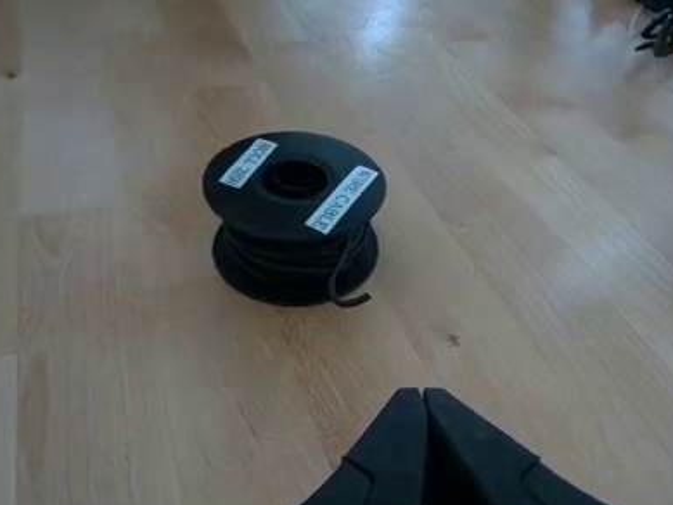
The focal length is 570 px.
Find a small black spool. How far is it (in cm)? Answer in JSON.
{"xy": [291, 184], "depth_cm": 21.5}
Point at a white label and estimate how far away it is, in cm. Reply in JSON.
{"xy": [334, 206], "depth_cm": 20.0}
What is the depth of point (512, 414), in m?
0.19
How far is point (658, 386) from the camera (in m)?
0.20
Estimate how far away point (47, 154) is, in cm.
26.5
